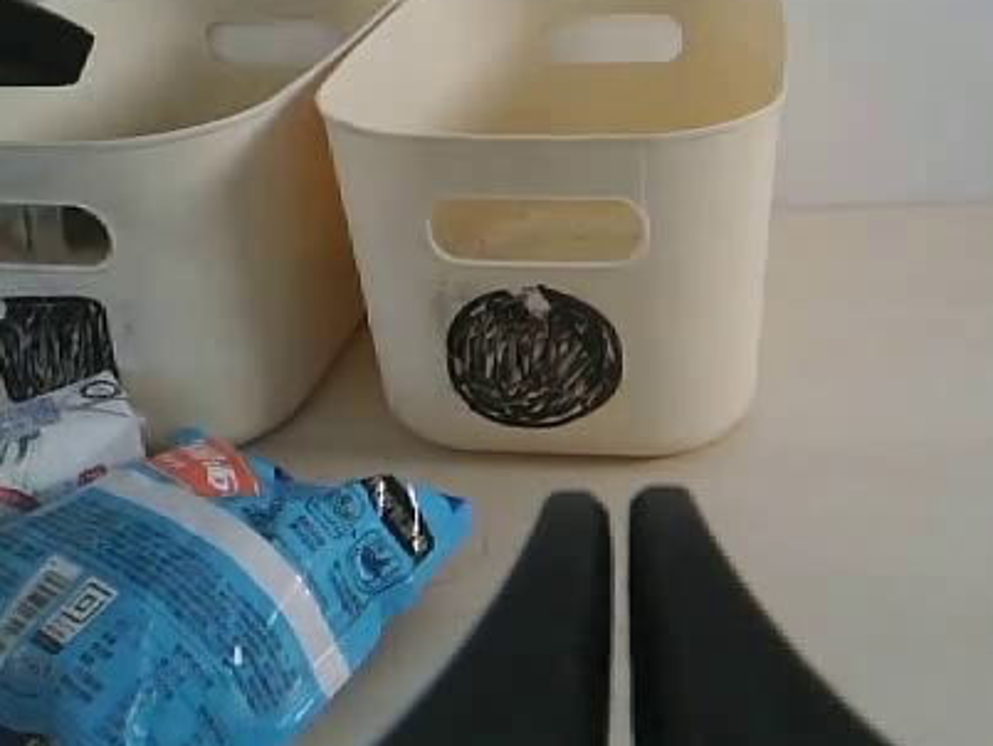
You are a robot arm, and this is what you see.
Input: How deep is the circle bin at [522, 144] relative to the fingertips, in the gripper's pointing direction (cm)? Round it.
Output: 30 centimeters.
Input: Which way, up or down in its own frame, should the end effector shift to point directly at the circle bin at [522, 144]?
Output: Down.
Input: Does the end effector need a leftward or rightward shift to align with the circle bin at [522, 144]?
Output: Left.
